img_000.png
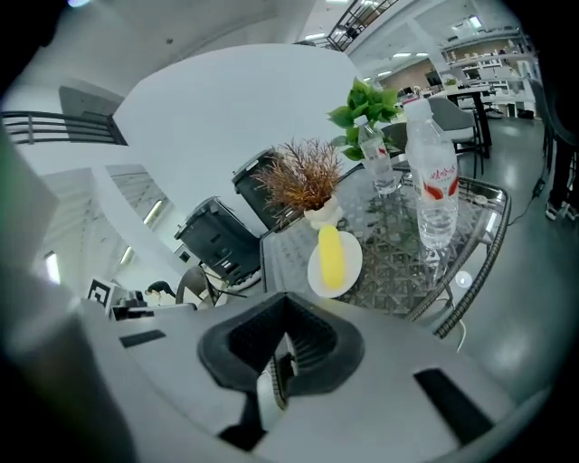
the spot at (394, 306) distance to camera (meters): 0.17
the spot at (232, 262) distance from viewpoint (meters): 1.43
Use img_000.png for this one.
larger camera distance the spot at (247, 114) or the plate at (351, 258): spot at (247, 114)
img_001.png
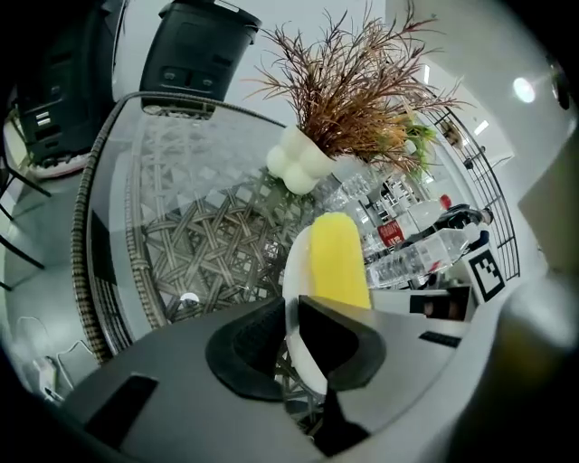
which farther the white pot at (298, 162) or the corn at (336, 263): white pot
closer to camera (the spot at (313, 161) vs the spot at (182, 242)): spot at (182, 242)
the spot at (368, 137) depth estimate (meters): 0.13
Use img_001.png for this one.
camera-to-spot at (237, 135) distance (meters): 0.22
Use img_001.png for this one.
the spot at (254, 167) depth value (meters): 0.21
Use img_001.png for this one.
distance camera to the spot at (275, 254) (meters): 0.16
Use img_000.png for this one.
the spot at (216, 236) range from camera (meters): 1.31
